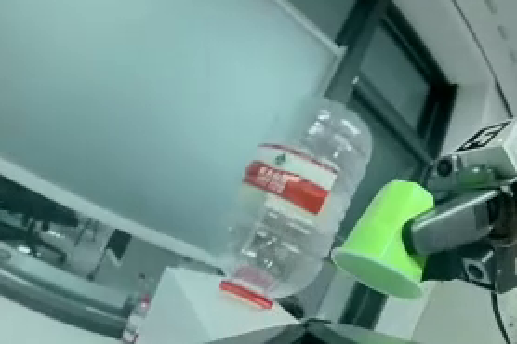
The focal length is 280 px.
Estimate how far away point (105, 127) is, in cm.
86.9
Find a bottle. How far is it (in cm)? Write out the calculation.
Location: (304, 175)
Edges: (243, 180), (339, 223)
Span in pixels = √((339 − 243)² + (223 − 180)²) = 105 px
Actual span ≈ 21.2 cm
Distance = focal length × actual span ÷ span in pixels = 280 × 21.2 ÷ 105 = 56.5 cm
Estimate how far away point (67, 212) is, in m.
0.799
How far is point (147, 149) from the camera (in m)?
0.962
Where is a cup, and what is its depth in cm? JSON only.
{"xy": [374, 255], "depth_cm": 17.6}
